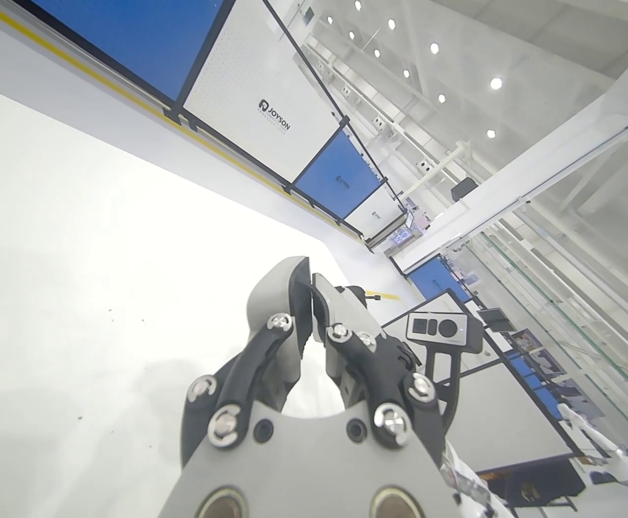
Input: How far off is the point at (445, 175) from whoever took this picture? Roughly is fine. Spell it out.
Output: four hundred thirteen centimetres
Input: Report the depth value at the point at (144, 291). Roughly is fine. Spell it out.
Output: twenty-five centimetres
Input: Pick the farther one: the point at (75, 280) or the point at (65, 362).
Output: the point at (75, 280)
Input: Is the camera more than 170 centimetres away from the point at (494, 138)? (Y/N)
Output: Y
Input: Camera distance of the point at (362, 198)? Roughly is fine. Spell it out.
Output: two hundred eighty centimetres
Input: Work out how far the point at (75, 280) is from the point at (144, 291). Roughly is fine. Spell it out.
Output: six centimetres
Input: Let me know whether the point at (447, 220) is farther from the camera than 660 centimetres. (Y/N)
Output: N
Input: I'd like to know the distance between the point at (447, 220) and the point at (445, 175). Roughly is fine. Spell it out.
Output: one hundred seventy-seven centimetres
